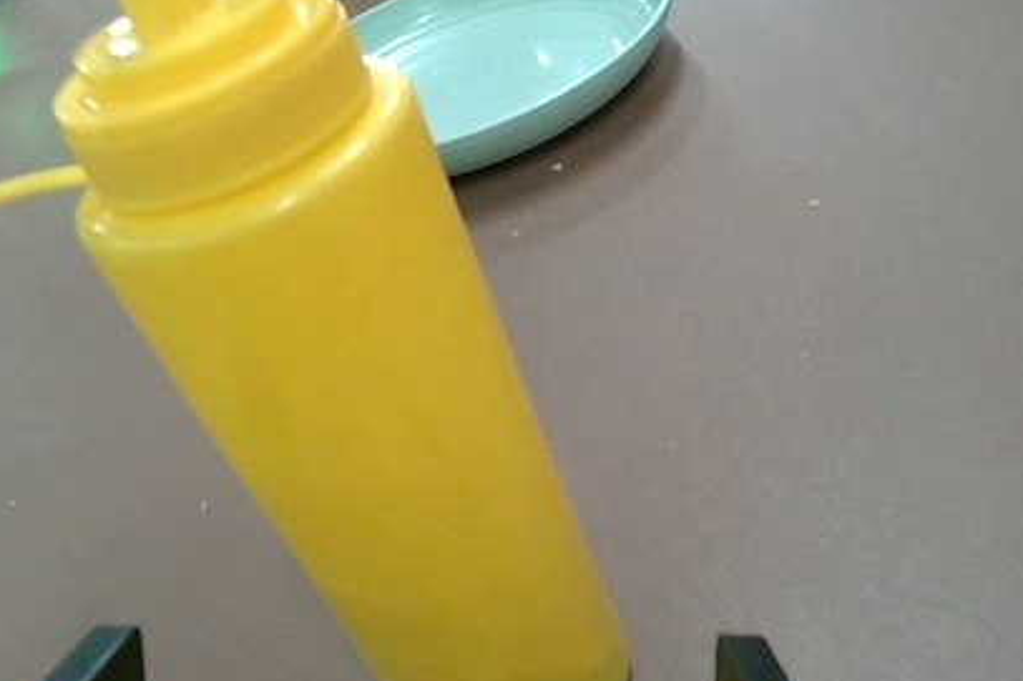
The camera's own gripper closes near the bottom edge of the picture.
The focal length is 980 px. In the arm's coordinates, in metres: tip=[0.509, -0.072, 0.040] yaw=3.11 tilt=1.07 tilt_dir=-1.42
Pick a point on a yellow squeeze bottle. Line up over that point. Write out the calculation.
Yellow squeeze bottle: pixel (335, 385)
Where the gripper would land: (439, 654)
Offset right in the image ≈ 0.009 m, ignoring height (the point only appears left of the landing spot because of the viewpoint)
Offset up in the image ≈ 0.000 m
Image right, in the arm's axes = (cos(yaw), sin(yaw)) = (cos(3.11), sin(3.11)) = (-1.000, 0.032)
Image up, in the arm's axes = (-sin(yaw), cos(yaw)) = (-0.032, -1.000)
Move = offset right × image right + offset up × image up = 0.009 × (-1.000, 0.032) + 0.000 × (-0.032, -1.000) = (-0.009, 0.000) m
Target = tip + move = (0.509, -0.072) + (-0.009, 0.000) = (0.500, -0.072) m
Length of the move = √((-0.009)² + 0.000²) = 0.009 m
Lined up already (within 0.02 m)? 0.009 < 0.02, so yes
